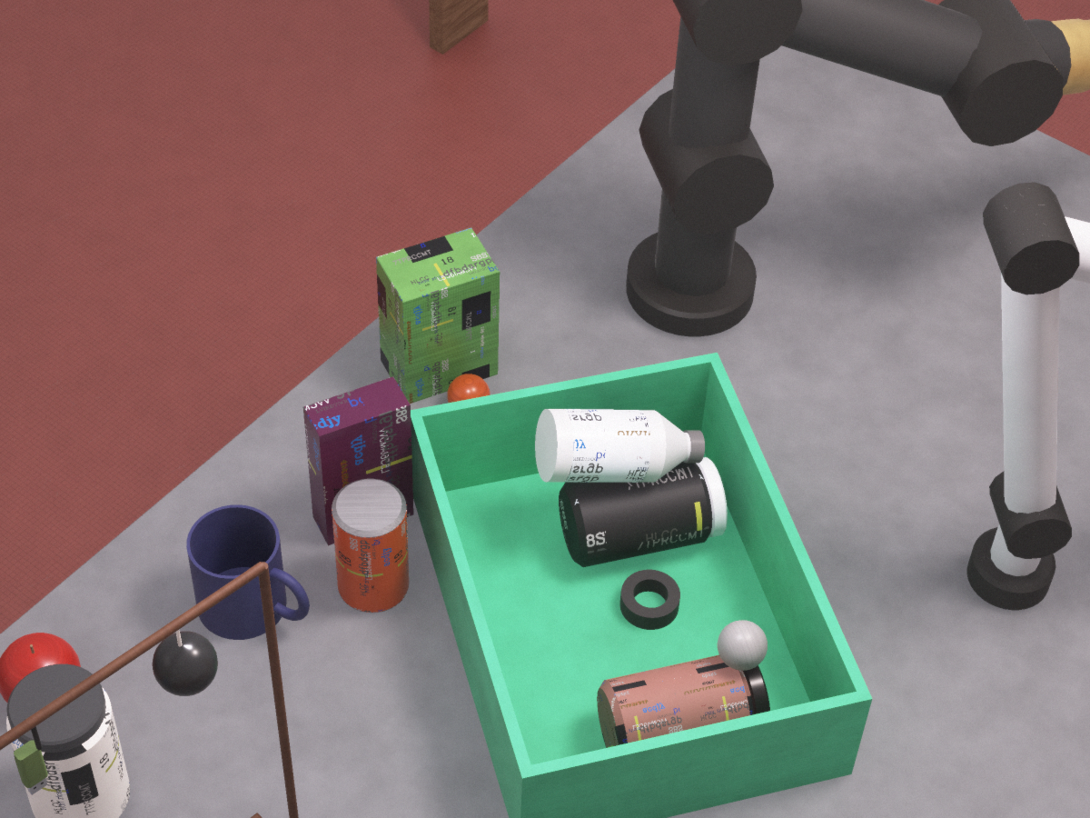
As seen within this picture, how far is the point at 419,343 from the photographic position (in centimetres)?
198.6

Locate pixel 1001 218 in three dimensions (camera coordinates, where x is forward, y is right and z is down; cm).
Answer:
(156.8, 35.0, -14.6)

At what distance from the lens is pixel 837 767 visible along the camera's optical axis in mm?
1766

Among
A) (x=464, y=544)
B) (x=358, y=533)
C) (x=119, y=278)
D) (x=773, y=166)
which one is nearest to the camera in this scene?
(x=358, y=533)

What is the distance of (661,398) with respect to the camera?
6.413 feet

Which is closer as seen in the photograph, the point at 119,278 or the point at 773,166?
the point at 773,166

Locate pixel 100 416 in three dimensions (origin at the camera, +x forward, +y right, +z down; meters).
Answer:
(2.996, -0.651, 0.011)

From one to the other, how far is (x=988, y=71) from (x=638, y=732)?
2.243 feet

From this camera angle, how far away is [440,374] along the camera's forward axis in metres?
2.04

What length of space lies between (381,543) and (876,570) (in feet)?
1.56

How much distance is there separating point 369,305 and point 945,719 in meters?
1.54

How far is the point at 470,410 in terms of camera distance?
74.43 inches

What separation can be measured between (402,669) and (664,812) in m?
0.27

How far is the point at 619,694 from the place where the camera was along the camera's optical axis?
1.73m

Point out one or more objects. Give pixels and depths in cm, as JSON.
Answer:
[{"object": "bottle", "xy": [611, 445], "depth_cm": 182.4}, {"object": "ball", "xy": [184, 663], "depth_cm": 133.1}]

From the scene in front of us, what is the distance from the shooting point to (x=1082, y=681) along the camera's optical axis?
1.85 meters

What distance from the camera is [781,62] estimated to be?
7.918 feet

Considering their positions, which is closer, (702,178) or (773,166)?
(702,178)
